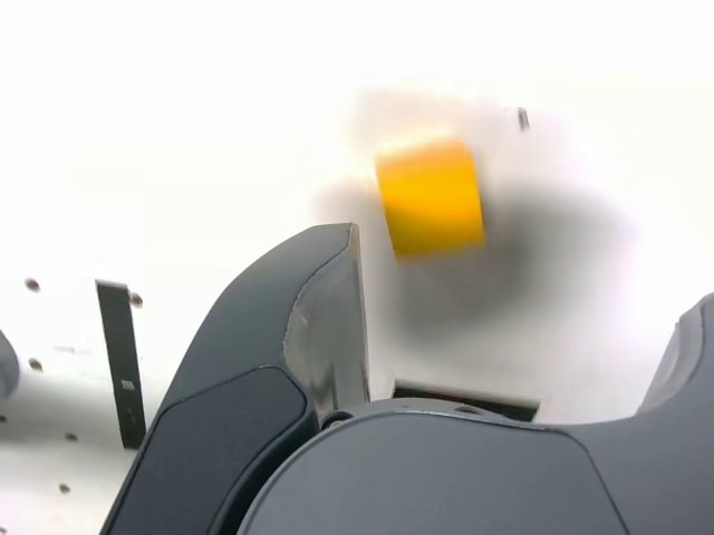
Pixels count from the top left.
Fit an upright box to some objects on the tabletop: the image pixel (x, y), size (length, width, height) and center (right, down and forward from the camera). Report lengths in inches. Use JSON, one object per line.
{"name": "yellow cube", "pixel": [430, 193], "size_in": [1.6, 1.6, 1.6], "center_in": [1.3, -1.3, 8.0]}

